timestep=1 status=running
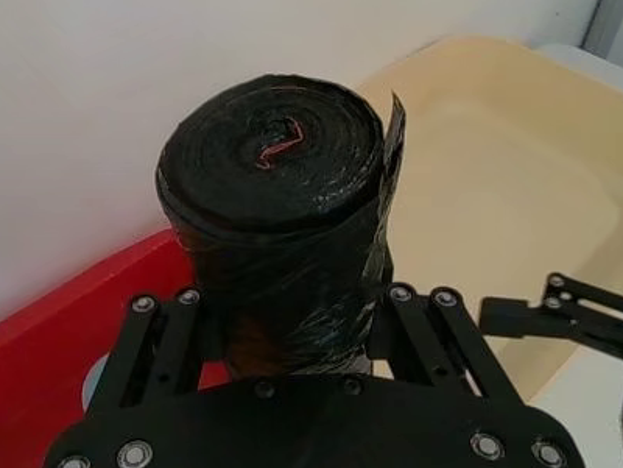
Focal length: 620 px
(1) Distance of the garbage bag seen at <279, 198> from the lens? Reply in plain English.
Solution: 110 mm.
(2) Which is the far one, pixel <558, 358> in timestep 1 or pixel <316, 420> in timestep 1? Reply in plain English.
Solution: Pixel <558, 358> in timestep 1 is more distant.
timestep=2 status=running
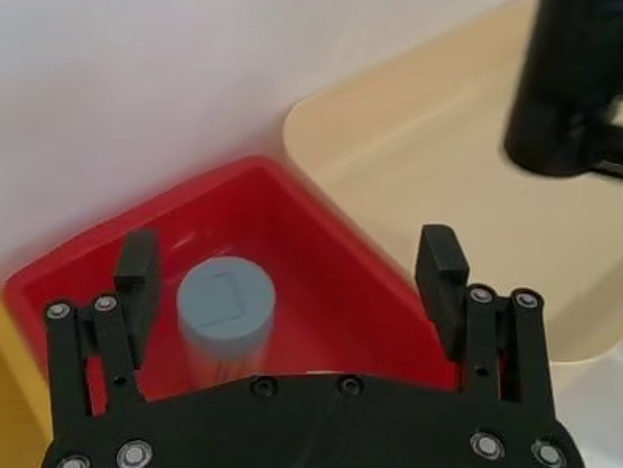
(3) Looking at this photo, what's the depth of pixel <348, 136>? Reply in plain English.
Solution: It's 493 mm away.
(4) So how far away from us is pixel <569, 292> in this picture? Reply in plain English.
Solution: It's roughly 438 mm from the lens.
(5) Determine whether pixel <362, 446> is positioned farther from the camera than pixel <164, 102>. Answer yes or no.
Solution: no
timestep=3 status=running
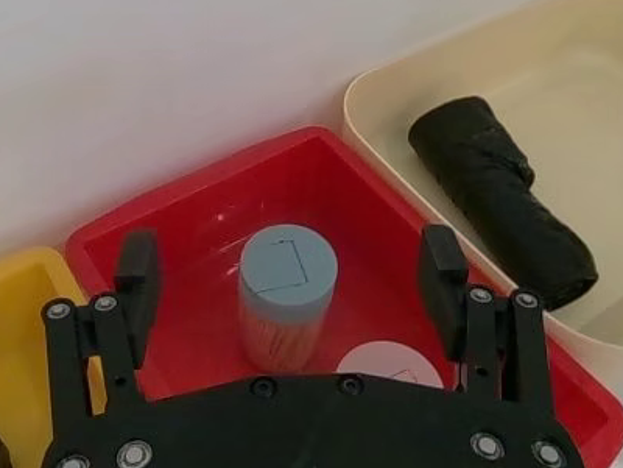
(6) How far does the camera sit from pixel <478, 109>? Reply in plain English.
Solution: Its depth is about 468 mm.
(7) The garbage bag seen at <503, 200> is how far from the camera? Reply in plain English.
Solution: About 415 mm from the camera.
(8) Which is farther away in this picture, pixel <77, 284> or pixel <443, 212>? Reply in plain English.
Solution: The farther one is pixel <443, 212>.
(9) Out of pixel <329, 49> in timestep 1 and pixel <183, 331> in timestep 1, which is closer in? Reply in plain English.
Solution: Going with pixel <183, 331> in timestep 1.
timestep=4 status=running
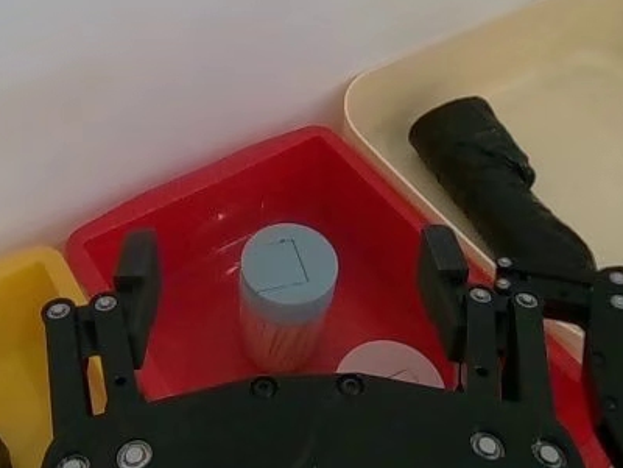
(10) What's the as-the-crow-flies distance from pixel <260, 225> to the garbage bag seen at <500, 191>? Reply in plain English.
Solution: ~164 mm
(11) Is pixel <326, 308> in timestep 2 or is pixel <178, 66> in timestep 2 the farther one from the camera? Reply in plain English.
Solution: Probably pixel <326, 308> in timestep 2.
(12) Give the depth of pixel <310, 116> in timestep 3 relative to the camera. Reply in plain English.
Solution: Pixel <310, 116> in timestep 3 sits about 428 mm away.
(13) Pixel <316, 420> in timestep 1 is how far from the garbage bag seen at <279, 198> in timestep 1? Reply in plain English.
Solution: The distance is about 39 mm.
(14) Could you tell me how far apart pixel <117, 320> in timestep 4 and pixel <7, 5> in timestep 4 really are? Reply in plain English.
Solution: It's about 179 mm.
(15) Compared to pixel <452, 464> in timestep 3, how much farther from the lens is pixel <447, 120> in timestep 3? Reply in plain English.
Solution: Around 361 mm, I think.
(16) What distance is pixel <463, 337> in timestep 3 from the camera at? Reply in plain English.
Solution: The camera is 146 mm from pixel <463, 337> in timestep 3.
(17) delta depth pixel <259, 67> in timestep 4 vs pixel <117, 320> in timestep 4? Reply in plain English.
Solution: It's 222 mm deeper.
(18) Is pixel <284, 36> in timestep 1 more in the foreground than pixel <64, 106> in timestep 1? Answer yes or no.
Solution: no
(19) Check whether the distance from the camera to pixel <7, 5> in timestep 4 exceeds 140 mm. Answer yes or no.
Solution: yes
